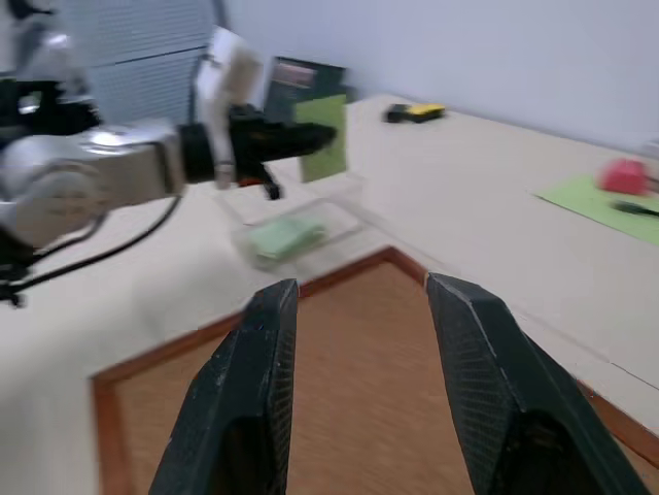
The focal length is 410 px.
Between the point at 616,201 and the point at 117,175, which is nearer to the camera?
the point at 117,175

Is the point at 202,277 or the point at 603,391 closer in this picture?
the point at 603,391

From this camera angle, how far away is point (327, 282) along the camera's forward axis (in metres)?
0.369

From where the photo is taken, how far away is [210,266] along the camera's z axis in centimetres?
43.7

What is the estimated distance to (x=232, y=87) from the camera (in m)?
0.303

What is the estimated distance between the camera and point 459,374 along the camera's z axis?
0.078m

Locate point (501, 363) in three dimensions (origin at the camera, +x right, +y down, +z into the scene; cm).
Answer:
(2.7, 1.8, 6.3)

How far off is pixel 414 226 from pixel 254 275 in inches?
7.51

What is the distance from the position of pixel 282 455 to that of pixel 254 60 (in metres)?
0.294

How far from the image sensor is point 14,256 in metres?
0.269

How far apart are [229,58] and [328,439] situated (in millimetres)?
267

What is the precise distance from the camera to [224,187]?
1.086 feet

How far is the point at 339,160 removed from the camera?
39.2cm

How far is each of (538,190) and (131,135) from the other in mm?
481

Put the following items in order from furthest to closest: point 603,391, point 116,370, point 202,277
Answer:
point 202,277 → point 116,370 → point 603,391

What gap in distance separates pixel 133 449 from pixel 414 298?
0.783 feet

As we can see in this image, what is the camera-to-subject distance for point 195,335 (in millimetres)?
350

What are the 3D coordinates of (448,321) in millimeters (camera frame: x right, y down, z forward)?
(26, 15, 84)

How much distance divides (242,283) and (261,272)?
22mm

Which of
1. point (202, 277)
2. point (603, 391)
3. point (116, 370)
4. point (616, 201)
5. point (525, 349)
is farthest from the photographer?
point (616, 201)

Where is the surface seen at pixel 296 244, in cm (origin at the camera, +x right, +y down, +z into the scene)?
(-3.1, -0.4, 43.1)

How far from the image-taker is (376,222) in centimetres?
48.0
